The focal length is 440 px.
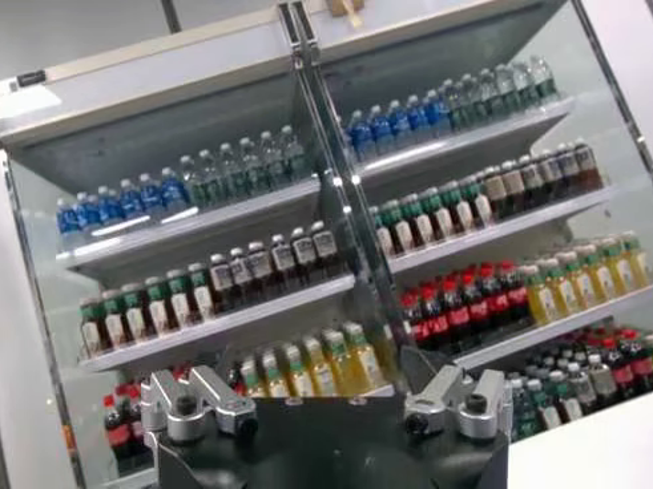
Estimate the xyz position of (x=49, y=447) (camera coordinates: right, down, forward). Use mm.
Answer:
(-1167, 855, 1731)

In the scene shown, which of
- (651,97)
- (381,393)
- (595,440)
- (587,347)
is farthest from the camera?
(651,97)

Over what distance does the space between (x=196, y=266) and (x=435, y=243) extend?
789 millimetres

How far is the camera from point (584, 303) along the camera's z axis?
149.9cm

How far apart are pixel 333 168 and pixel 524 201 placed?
0.707m

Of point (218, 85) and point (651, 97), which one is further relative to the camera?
point (651, 97)

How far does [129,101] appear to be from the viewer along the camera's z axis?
1.315 m

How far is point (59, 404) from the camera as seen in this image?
1129 mm

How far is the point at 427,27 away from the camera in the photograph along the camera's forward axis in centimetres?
151.5

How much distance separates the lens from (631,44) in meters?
2.421

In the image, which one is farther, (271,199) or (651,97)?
(651,97)

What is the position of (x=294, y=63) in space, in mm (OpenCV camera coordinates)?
(-107, -593, 1437)

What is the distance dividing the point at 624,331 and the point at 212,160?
1496mm

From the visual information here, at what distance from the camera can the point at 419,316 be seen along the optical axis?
1425 mm

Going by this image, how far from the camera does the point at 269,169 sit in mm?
1474

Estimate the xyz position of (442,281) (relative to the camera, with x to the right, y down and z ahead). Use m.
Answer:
(0.405, 0.130, 1.590)

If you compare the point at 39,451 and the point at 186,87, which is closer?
the point at 186,87

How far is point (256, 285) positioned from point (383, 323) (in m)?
0.416

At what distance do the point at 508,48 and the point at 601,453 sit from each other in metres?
1.654

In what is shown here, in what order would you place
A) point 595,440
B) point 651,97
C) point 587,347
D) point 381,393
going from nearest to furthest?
point 595,440
point 381,393
point 587,347
point 651,97

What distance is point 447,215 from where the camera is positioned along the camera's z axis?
150.2 cm

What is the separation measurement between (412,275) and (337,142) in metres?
0.595

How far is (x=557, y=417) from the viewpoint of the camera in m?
1.395
